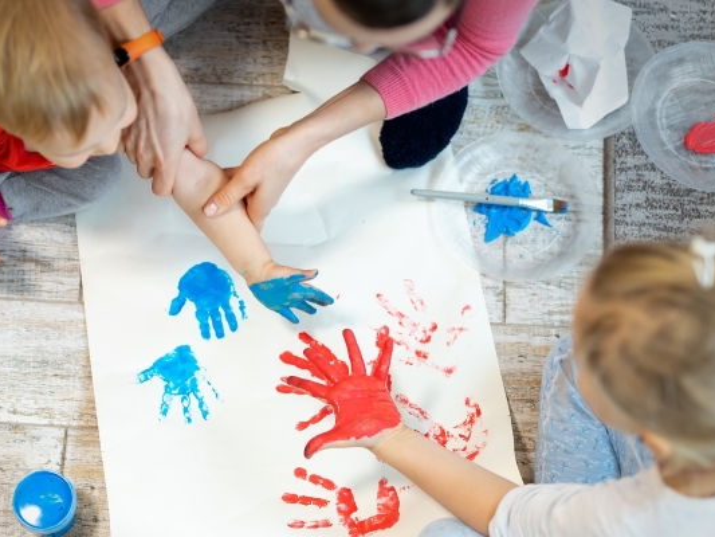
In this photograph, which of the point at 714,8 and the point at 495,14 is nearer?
the point at 495,14

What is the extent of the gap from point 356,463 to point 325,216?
0.35 m

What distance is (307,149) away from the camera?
977 mm

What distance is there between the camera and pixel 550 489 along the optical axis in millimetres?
817

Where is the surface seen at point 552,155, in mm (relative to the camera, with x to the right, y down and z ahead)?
(296, -172, 1157)

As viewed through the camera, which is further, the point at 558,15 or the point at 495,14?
the point at 558,15

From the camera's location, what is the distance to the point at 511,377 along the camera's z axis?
3.57ft

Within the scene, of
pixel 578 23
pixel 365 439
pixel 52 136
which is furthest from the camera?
pixel 578 23

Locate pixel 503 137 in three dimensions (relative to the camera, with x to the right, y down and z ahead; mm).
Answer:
(223, -200, 1158)

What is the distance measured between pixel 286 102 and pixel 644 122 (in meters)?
0.55

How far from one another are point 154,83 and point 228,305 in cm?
32

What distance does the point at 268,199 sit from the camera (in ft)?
3.21

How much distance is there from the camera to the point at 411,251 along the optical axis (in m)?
1.09

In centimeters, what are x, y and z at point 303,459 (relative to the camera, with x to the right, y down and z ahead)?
(-7, 26, 101)

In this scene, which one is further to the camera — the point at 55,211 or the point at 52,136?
the point at 55,211

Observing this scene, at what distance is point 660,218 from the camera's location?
3.79ft

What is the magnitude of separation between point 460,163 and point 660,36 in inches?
15.3

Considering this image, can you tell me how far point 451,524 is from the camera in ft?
2.89

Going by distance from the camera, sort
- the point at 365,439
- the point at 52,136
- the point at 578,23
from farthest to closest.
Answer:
the point at 578,23 → the point at 365,439 → the point at 52,136

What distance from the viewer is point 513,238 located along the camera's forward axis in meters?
1.13

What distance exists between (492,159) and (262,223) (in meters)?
0.37

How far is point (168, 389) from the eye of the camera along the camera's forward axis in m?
1.02

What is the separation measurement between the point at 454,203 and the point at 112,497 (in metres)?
0.63
